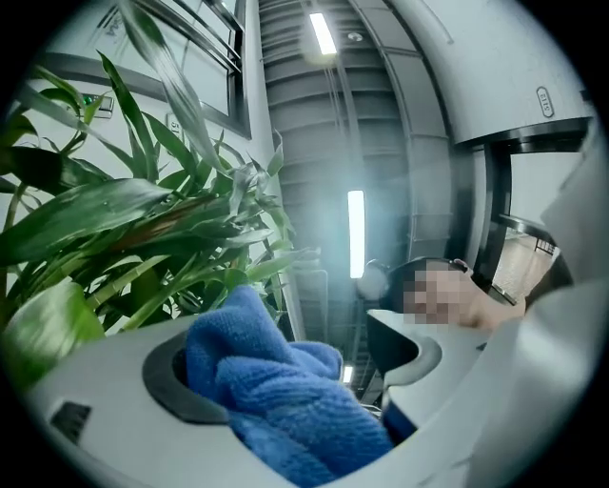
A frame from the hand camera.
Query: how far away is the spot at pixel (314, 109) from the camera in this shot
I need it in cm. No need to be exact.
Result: 170 cm
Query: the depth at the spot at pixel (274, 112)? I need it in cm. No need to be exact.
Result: 181 cm
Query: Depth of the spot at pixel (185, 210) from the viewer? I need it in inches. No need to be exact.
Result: 5 in
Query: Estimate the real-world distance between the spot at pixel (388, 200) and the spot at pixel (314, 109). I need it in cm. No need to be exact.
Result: 179 cm
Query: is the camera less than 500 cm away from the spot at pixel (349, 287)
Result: yes
